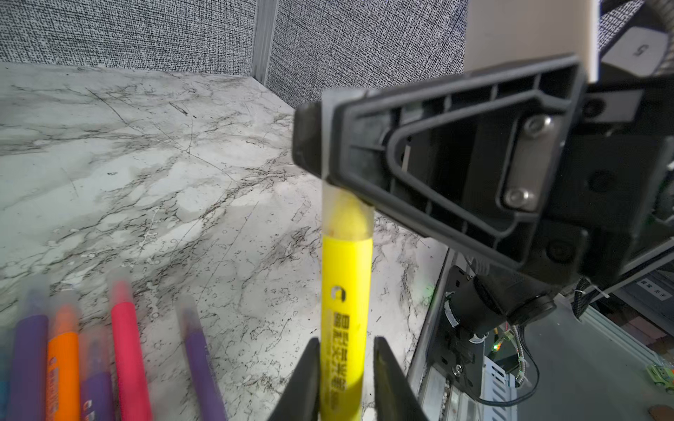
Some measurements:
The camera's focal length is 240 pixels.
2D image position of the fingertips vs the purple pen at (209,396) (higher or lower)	Higher.
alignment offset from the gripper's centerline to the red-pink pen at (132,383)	15.6 cm to the left, then 9.3 cm down.
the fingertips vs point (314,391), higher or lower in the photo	Higher.
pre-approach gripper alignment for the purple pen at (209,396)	10.6 cm to the left, then 11.4 cm down.
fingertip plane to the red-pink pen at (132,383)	3.9 cm.
